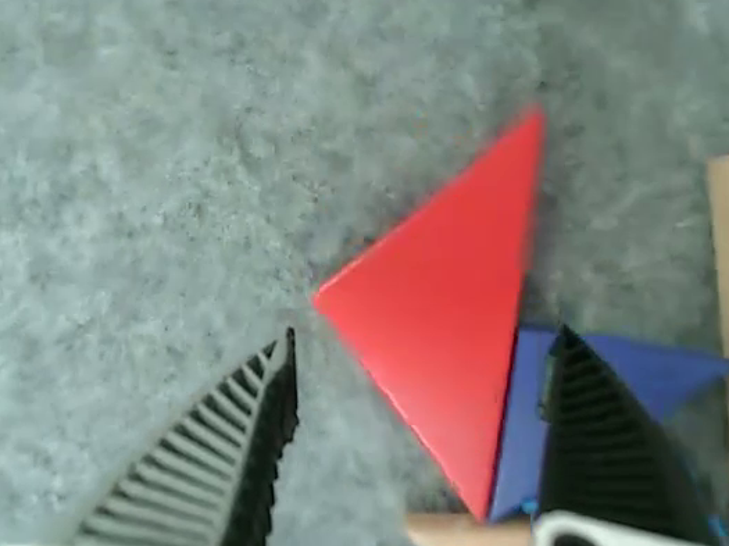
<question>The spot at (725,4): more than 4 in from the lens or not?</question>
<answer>Yes</answer>
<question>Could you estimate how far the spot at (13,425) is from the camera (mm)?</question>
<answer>170 mm</answer>
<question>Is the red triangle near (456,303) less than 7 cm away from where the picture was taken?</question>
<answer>No</answer>
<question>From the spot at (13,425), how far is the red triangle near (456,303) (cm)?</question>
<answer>12.3 cm</answer>
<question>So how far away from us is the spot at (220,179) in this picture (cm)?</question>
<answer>15.8 cm</answer>
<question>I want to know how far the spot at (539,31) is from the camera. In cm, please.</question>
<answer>14.6 cm</answer>
